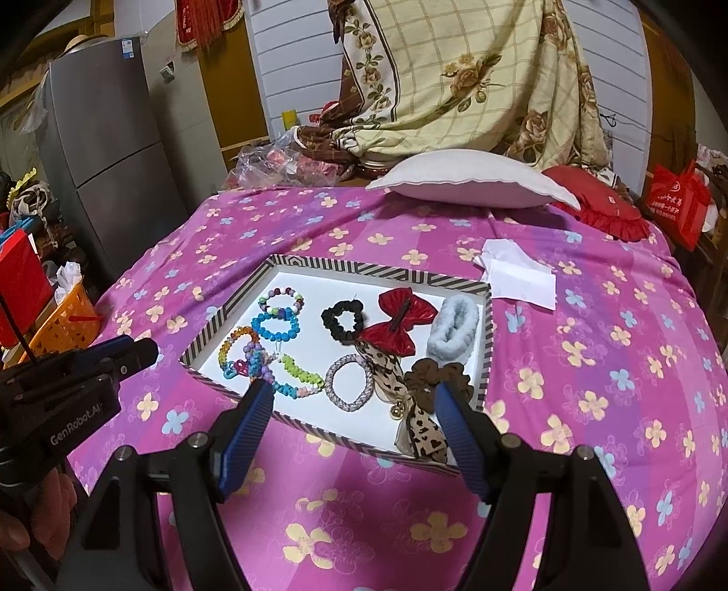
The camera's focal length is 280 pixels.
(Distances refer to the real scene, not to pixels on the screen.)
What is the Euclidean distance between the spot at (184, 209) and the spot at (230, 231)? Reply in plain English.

Taking depth into account, the spot at (184, 209) and the spot at (230, 231) are 1035 millimeters apart.

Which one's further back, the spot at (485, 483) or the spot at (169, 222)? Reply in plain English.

Ranking the spot at (485, 483) and the spot at (169, 222) by depth, the farther comes out as the spot at (169, 222).

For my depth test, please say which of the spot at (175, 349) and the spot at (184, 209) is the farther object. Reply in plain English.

For the spot at (175, 349) versus the spot at (184, 209), the deeper object is the spot at (184, 209).

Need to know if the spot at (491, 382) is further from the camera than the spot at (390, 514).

yes

